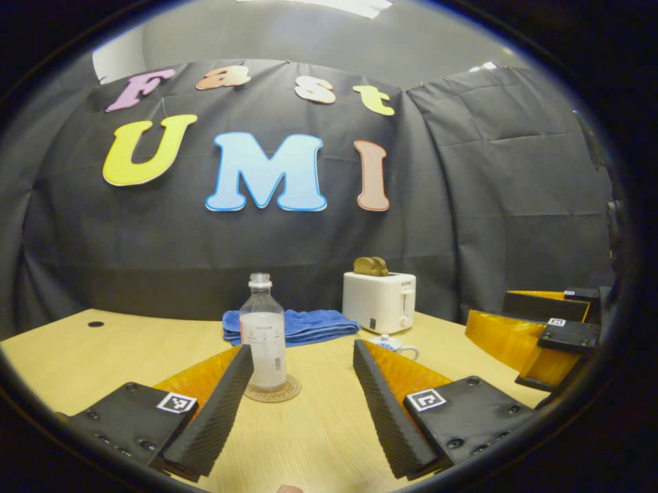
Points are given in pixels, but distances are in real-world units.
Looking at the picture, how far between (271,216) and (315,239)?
17.0 cm

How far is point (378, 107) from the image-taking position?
889 mm

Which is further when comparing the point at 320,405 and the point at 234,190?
the point at 234,190

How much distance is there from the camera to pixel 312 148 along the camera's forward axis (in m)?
0.740

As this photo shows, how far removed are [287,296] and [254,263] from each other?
0.159 metres

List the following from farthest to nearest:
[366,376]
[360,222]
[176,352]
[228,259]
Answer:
[360,222], [228,259], [176,352], [366,376]

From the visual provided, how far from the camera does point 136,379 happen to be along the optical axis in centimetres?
18.5

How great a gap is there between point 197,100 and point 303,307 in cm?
103.7

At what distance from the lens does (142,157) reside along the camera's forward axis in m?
0.513

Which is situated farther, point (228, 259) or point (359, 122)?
point (359, 122)

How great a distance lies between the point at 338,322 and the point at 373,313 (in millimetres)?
96

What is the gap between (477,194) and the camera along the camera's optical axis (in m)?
0.716

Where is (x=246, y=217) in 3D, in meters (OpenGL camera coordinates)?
(-0.258, 0.106, -0.648)

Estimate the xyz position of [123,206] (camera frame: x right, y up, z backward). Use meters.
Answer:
(-0.692, 0.168, -0.491)

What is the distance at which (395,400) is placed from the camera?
0.227 feet

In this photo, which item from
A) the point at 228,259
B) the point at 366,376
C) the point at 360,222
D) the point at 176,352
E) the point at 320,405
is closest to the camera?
the point at 366,376

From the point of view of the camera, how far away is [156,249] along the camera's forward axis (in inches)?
21.08

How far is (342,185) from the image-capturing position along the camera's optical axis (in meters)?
0.772

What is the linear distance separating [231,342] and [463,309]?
32.71 inches

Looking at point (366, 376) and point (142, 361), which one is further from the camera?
point (142, 361)

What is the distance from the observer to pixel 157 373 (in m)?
0.234

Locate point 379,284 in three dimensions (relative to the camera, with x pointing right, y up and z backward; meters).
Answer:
(0.129, -0.107, -0.533)

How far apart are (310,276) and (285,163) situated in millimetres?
449
